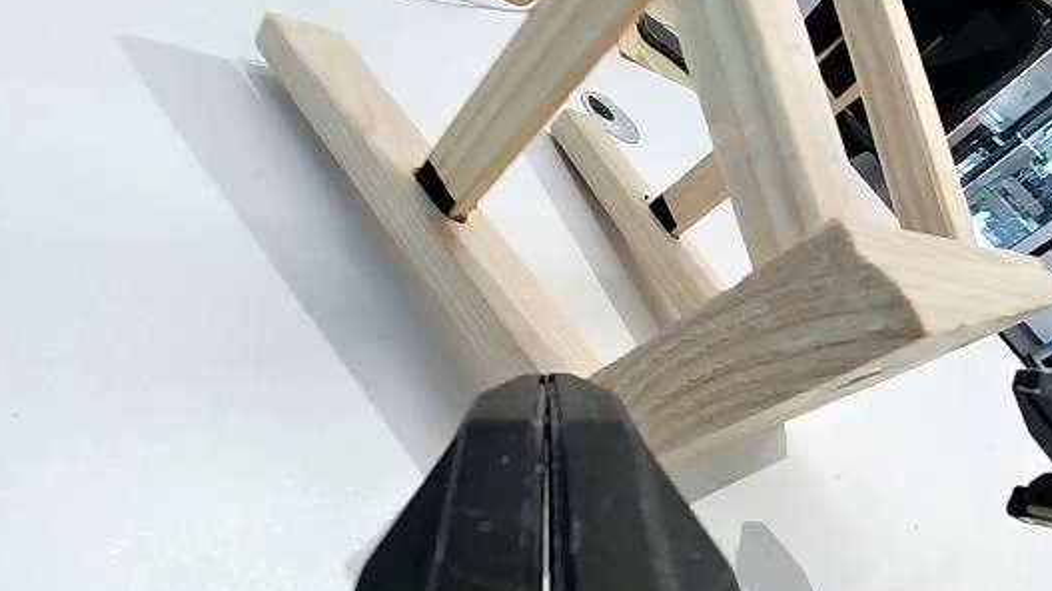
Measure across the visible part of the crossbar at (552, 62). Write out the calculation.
True size ~ 3.0 cm
Edge pixels: (513, 34), (582, 84)
Size in pixels = sqrt((582 - 513)**2 + (84 - 34)**2) = 85 px
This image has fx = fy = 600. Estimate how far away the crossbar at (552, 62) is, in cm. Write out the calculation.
Distance from the camera = focal length * true size / size in pixels = 600 * 3.0 / 85 = 21.2 cm
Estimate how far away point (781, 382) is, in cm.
14.4
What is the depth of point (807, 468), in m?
0.346
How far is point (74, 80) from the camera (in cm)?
21.1
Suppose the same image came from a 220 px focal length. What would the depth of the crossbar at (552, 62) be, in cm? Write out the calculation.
Distance from the camera = focal length * true size / size in pixels = 220 * 3.0 / 85 = 7.8 cm
